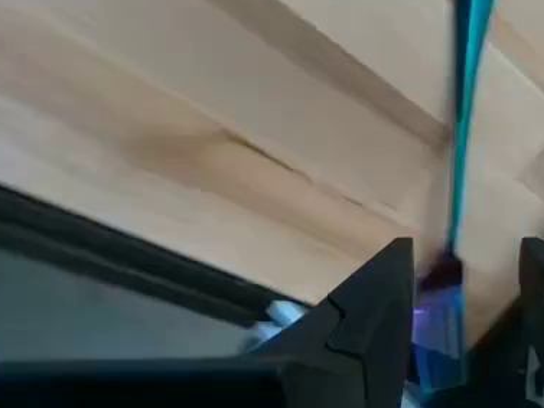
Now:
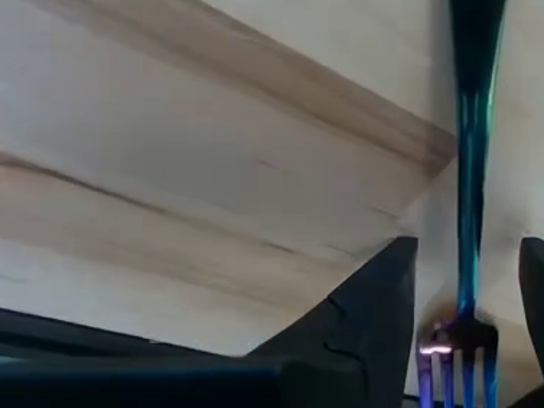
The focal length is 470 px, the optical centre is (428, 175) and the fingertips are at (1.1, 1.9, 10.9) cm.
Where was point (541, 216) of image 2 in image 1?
[490, 183]
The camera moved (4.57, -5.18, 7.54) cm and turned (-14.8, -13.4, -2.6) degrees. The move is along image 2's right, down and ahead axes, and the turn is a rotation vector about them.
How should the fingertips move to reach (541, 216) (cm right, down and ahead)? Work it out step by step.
Same point in image 1: (490, 183)
Lens distortion: small
Without the rotation = (490, 183) rotated by (14.8, 13.4, 2.6) degrees = (614, 61)
Parallax in y = 61 - 216 = -155 px
Pixels from centre = 61 - 175 = -114 px
Depth = (focal length * move down - pixels from centre * move ahead) / parallax = (470 * (-5.18) - (-114) * 7.54) / (-155) = (-2434.6 - (-859.56)) / (-155) = -1575.04 / (-155) = 10.2 cm
Right of the camera = (x - centre x) * depth / focal length = (541 - 428) * 10.2 / 470 = 2.5 cm
Down from the camera = (y - centre y) * depth / focal length = (216 - 175) * 10.2 / 470 = 0.9 cm
Offset = (right, down, depth) - fingertips = (2.5, 0.9, 10.2) - (1.1, 1.9, 10.9) = (1.4, -1.0, -0.7) cm
Between the fingers? maybe
